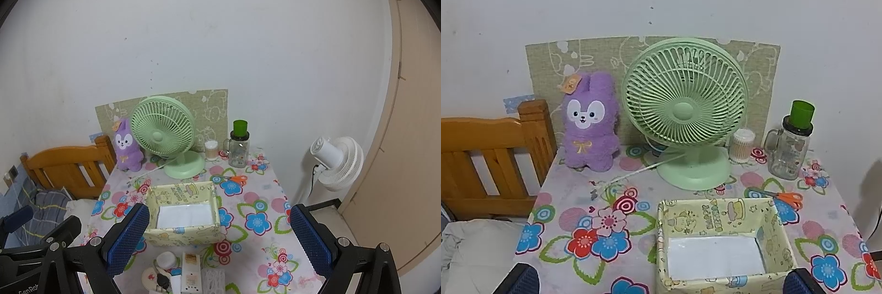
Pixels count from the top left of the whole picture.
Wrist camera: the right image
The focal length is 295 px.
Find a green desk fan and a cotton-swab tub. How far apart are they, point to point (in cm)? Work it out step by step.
Green desk fan: at (684, 111), depth ≈ 46.6 cm
Cotton-swab tub: at (742, 144), depth ≈ 67.5 cm
Gap across the image ≈ 15.9 cm
Depth gap = 67.5 − 46.6 = 20.9 cm
Straight-line distance = √(gap across the image² + depth gap²) = √(15.9² + 20.9²) = 26.3 cm
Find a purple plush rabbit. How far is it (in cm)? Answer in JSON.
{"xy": [591, 122], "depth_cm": 62.0}
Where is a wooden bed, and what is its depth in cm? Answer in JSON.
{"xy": [450, 162], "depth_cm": 74.6}
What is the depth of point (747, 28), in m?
0.568
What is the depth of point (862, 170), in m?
0.826
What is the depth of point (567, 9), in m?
0.534
